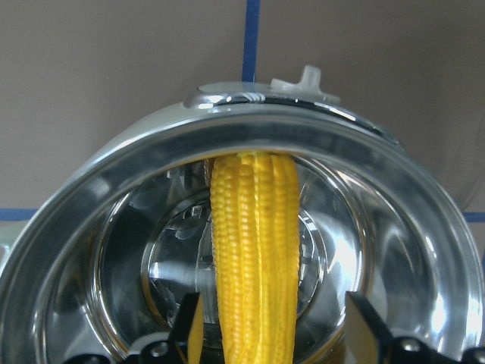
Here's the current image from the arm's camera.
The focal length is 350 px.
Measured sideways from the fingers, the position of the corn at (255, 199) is 0.007 metres to the left.
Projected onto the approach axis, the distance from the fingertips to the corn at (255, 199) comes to 0.039 metres.
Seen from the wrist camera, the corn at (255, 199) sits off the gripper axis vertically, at 0.045 metres up.
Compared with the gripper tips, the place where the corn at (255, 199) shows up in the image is higher.
